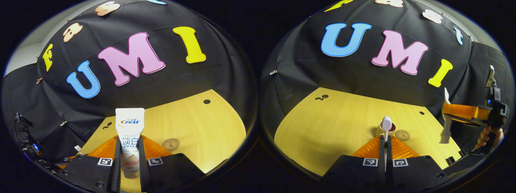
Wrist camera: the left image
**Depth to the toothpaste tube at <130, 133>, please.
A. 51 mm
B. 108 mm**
B

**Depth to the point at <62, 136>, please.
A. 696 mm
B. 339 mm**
A

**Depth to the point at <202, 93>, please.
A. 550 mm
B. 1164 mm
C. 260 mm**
A

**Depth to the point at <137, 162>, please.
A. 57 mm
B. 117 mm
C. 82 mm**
C

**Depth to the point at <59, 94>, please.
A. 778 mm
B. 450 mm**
A

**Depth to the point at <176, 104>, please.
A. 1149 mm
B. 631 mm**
B

